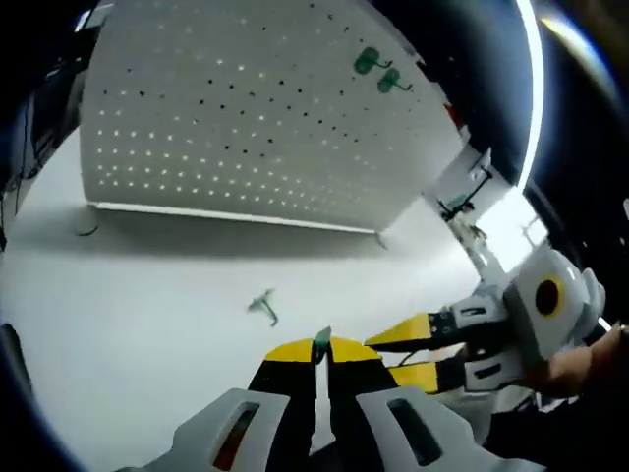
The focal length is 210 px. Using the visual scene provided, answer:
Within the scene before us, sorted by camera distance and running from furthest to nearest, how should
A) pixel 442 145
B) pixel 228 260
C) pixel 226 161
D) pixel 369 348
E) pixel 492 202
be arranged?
1. pixel 492 202
2. pixel 442 145
3. pixel 228 260
4. pixel 226 161
5. pixel 369 348

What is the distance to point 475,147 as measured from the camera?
3853 mm

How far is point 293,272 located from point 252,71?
0.975ft

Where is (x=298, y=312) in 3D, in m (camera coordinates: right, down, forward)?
(-0.029, 0.105, 0.294)

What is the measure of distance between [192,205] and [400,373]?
1.075ft

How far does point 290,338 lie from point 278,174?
0.238 metres

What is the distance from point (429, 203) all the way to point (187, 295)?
2.168 metres

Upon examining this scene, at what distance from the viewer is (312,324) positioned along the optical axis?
0.294 metres

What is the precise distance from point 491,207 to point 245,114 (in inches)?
216.80

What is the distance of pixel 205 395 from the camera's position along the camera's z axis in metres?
0.151

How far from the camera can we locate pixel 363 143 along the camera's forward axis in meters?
0.312

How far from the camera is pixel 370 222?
543 millimetres

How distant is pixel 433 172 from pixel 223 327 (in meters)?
0.560

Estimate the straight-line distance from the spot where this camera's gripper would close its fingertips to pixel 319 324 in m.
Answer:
0.193

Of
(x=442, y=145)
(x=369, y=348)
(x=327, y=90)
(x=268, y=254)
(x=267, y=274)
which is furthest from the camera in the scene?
(x=442, y=145)

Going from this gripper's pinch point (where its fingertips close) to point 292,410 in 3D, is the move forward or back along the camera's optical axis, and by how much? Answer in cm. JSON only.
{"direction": "back", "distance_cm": 7.5}

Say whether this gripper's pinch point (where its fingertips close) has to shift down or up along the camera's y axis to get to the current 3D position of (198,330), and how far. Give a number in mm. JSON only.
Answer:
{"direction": "down", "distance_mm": 54}

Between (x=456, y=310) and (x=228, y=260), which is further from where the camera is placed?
(x=228, y=260)

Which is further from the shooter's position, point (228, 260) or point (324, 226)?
point (324, 226)

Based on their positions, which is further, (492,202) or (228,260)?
(492,202)

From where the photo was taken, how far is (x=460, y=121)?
3.274 metres

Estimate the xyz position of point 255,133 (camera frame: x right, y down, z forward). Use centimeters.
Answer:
(-7.9, -13.5, 23.1)

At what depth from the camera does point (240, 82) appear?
168 millimetres

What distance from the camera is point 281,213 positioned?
381 millimetres

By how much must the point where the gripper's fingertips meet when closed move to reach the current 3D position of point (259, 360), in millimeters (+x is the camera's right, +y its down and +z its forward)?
(-68, 95, 92)

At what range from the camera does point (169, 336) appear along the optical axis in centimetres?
17.0

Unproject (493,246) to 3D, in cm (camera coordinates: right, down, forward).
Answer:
(399.9, 13.4, 349.5)
